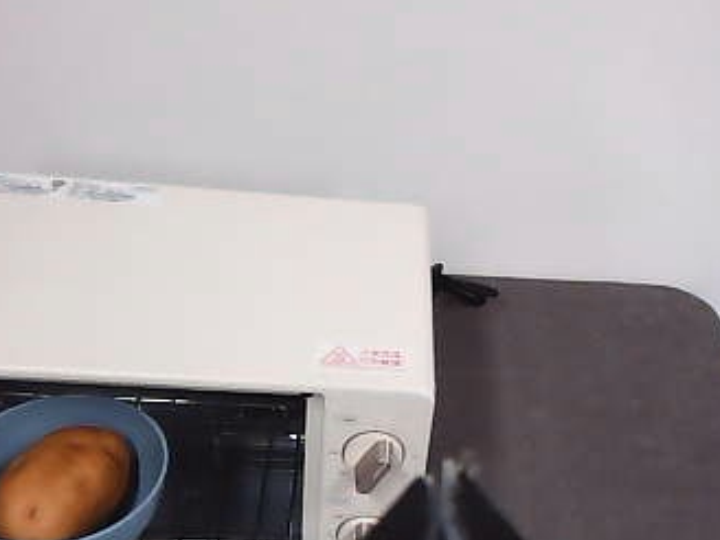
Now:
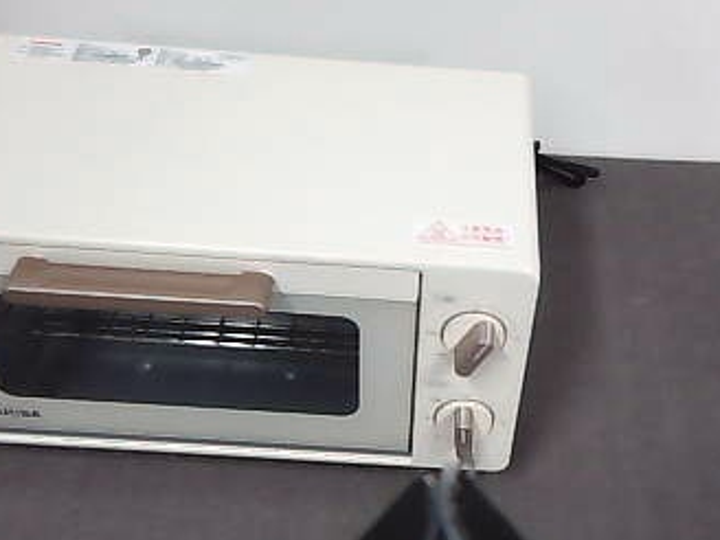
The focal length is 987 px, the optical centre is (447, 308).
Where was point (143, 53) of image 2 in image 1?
[57, 185]
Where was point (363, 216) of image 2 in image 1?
[267, 341]
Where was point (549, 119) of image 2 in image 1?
[449, 243]
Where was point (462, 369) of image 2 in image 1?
[362, 487]
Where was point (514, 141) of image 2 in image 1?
[412, 268]
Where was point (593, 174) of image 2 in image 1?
[493, 294]
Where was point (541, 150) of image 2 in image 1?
[443, 272]
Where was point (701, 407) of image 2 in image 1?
[594, 517]
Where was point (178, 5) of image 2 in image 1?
[93, 134]
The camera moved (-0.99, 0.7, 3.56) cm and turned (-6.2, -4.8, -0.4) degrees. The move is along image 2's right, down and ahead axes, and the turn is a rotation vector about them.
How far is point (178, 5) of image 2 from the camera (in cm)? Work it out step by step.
Same point in image 1: (93, 134)
Lens distortion: small
Corrected for the turn = (93, 134) rotated by (6.2, 4.8, 0.4) degrees = (178, 25)
Shift in y = 25 - 5 = 20 px
Pixels from centre = 25 - 308 = -283 px
Depth = (focal length × move down - pixels from centre × move ahead) / shift = (987 × 0.7 - (-283) × 3.56) / 20 = (690.9 - (-1007.48)) / 20 = 1698.38 / 20 = 84.9 cm
